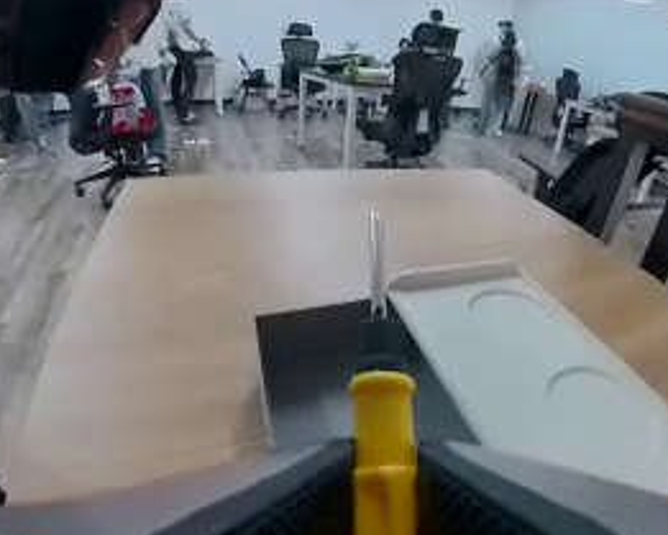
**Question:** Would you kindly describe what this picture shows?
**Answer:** A gripper holds a yellow-handled screwdriver above a wooden table bearing a black item and a white tray-like item, with office chairs, desks and people in the background.

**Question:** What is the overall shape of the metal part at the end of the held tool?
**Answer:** Long, thin and straight

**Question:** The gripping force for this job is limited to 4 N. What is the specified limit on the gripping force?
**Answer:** 4 N

**Question:** Tell me the distance from the camera to the spot at (152,234). Answer in m. Round it.
**Answer:** Around 0.53 metres

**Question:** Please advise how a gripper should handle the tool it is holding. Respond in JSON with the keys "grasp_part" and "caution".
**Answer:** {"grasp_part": "handle", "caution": "Keep the metal tip away from people and avoid striking the table with it."}

